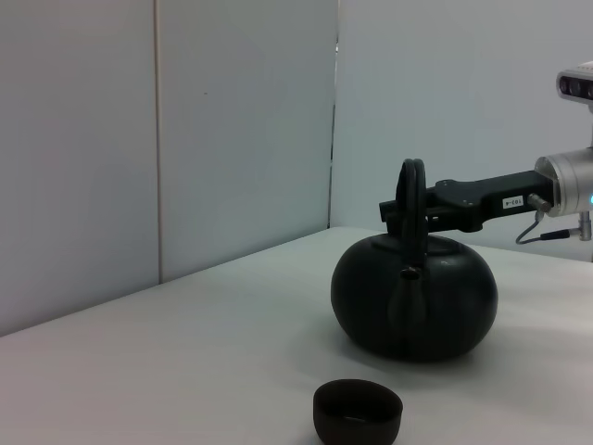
Is the surface at column 334, row 163 less than 15 inches out from the lens? Return a boolean.
False
Tell me the distance from the viewpoint to the teacup at column 358, row 413. Report lengths in inches. No need to be exact. Use a full sentence.
Looking through the camera, the teacup at column 358, row 413 is about 14 inches away.
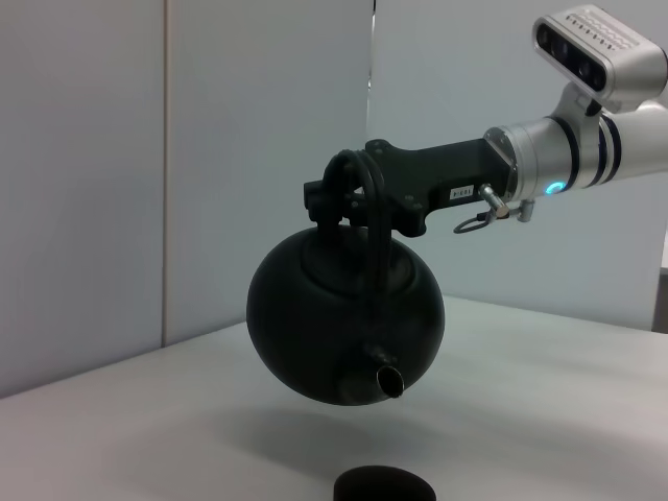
Is the surface at column 145, row 272 less than 50 inches out from the lens? Return a boolean.
True
Tell me the distance from the viewpoint to the handle at column 378, row 240. Report lengths in inches. No need to be exact. Use a full sentence.
Looking through the camera, the handle at column 378, row 240 is about 14 inches away.
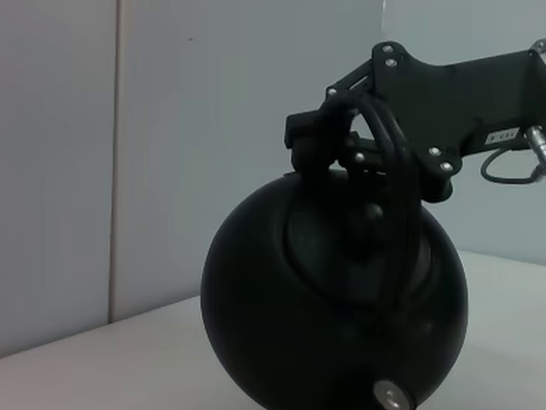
Is the surface at column 365, row 27 less than 60 inches out from the lens? Return a boolean.
True
Tell me the distance from the viewpoint to the surface at column 153, row 331. Report lengths in inches. No need to be exact. Use a full sentence.
Looking through the camera, the surface at column 153, row 331 is about 24 inches away.
